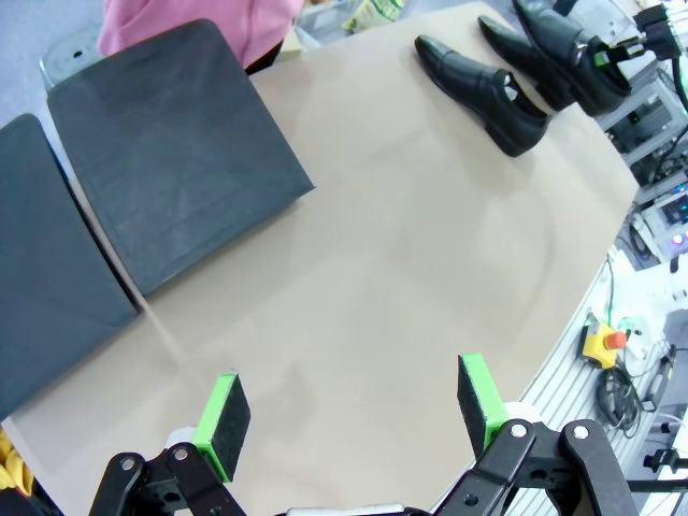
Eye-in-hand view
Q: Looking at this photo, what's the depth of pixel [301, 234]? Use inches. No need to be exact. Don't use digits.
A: eighteen inches
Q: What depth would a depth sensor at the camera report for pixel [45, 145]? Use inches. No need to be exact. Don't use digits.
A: twelve inches
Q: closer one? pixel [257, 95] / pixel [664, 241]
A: pixel [257, 95]
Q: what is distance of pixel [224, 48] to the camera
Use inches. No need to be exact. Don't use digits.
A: fifteen inches
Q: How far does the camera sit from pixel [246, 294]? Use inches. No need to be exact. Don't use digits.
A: seventeen inches
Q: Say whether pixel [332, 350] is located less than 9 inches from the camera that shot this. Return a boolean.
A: false
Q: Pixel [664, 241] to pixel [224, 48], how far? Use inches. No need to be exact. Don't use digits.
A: one hundred nineteen inches
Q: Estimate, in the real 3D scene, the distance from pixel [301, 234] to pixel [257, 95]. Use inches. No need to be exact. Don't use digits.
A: seven inches
